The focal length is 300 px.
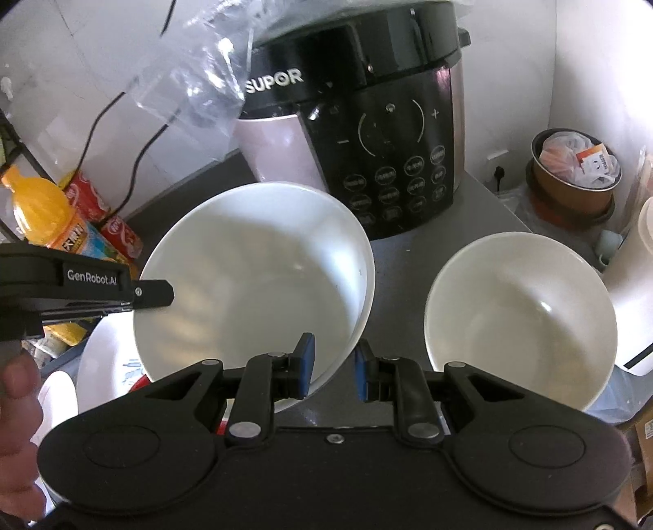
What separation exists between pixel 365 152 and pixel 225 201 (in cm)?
11.3

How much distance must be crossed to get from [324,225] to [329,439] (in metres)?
0.14

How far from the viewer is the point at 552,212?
54.8 cm

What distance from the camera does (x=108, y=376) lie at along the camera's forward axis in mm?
323

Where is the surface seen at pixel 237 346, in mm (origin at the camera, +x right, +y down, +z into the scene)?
(-65, 49, 189)

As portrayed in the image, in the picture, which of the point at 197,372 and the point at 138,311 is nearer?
the point at 197,372

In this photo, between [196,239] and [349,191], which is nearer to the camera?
[196,239]

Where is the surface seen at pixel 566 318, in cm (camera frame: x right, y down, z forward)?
(19.4, 4.0, 19.8)

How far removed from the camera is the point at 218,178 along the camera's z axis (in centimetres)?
48.0

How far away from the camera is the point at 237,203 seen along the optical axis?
18.8 centimetres

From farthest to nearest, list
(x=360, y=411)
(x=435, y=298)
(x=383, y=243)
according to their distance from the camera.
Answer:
(x=383, y=243)
(x=360, y=411)
(x=435, y=298)

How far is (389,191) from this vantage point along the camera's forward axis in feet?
0.84

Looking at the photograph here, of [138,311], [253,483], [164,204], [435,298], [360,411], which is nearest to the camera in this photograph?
[253,483]

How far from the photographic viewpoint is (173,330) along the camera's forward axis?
6.45 inches

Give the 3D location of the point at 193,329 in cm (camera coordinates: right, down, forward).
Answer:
(-9.1, 3.7, 17.8)

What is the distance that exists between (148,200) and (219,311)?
41.2cm

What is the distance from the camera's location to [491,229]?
0.32 metres

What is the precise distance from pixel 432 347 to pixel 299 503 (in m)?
0.17

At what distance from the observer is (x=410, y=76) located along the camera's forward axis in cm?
18.1

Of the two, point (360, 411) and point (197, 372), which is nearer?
point (197, 372)

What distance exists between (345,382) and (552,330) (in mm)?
193

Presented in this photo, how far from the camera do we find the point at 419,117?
0.681 ft

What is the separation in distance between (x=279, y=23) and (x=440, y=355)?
9.81 inches
